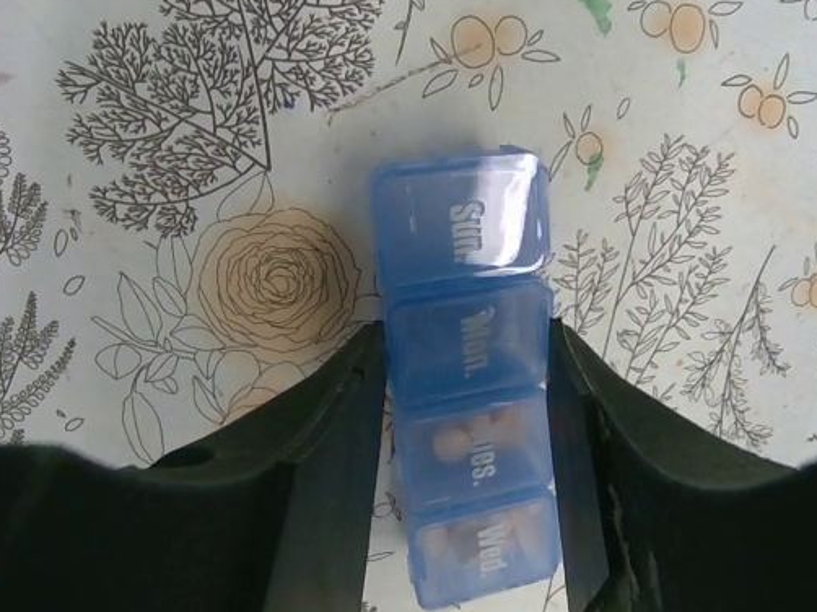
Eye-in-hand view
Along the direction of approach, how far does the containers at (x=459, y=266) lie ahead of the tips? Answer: Roughly 0.8 cm ahead of the tips.
